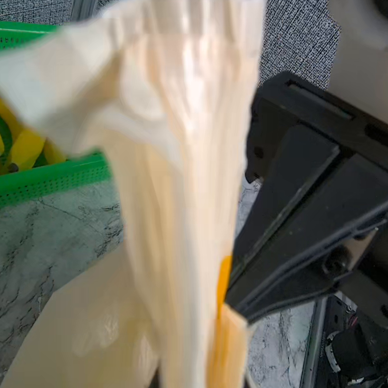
| the surface at column 337, row 262 depth value | 12.5 centimetres. |
| dist the surface at column 310, row 62 to the surface at column 2, row 220 | 55.9 centimetres. |
| farther of the surface at column 297, row 251 and the surface at column 310, row 62 | The surface at column 310, row 62. |
| the surface at column 297, row 251 → the surface at column 17, row 8 length | 69.4 centimetres. |
